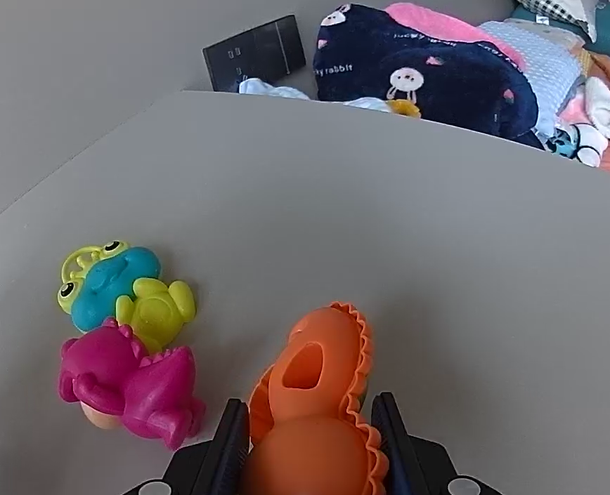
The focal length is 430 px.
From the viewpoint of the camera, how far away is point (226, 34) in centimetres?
50.8

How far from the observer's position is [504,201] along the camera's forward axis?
0.233 m

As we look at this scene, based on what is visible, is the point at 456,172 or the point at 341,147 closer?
the point at 456,172

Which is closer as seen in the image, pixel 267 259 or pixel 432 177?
pixel 267 259

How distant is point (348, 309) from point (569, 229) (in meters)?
0.160

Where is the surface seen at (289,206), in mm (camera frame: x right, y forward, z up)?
(-9, 258, 24)

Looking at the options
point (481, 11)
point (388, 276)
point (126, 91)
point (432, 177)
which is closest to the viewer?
point (388, 276)

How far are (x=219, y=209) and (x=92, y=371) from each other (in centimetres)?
14.8

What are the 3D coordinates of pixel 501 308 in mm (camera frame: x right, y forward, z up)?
(88, 177, -25)

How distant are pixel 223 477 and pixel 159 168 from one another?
11.70 inches

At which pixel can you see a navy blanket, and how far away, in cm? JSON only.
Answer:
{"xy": [422, 76], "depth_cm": 47.1}

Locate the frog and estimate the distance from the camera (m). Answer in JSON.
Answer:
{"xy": [120, 288], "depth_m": 0.192}

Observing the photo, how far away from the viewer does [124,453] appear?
0.498 feet

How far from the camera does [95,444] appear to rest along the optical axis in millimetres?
156

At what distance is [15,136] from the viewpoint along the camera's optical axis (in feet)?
1.129

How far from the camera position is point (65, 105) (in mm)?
378

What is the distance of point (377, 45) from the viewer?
0.517 m

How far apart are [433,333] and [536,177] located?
0.144 metres

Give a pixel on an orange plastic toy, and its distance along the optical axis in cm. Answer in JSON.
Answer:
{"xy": [313, 455], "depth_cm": 8.8}

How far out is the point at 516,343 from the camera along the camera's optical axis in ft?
0.533

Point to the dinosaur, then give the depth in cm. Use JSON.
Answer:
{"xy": [131, 388], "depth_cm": 14.2}
